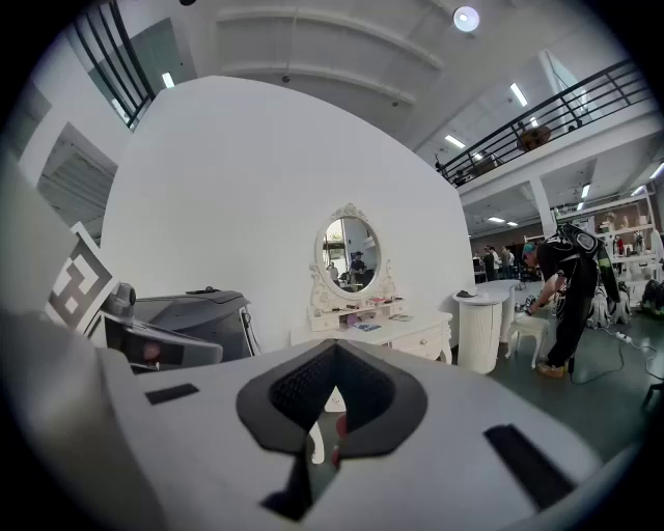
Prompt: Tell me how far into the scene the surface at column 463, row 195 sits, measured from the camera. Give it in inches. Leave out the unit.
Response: 117.0

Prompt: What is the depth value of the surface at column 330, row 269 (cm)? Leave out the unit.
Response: 109.8

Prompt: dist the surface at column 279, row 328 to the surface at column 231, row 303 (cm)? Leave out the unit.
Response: 52.5

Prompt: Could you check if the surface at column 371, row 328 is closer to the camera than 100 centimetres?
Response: yes

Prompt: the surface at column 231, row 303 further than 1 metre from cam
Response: no

